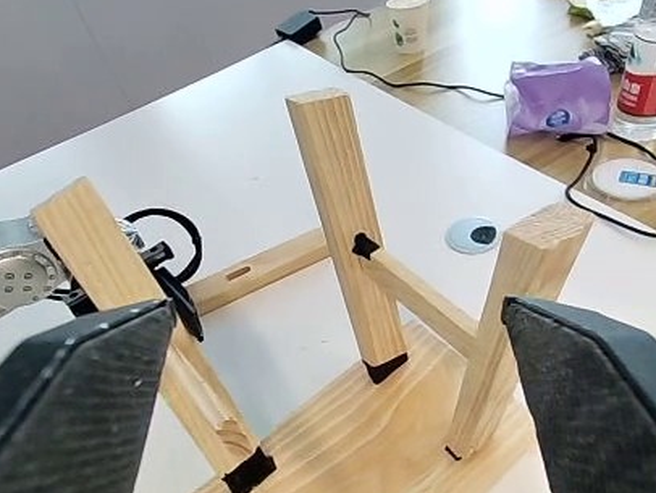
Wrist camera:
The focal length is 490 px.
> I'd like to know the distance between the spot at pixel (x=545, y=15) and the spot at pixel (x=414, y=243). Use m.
0.635m
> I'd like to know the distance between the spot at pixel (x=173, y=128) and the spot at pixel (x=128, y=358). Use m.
0.912m
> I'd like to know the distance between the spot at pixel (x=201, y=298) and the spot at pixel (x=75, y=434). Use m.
0.498m
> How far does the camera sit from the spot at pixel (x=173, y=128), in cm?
92.7cm
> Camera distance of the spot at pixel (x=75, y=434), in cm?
6.5cm
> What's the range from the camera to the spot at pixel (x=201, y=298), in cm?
55.1cm
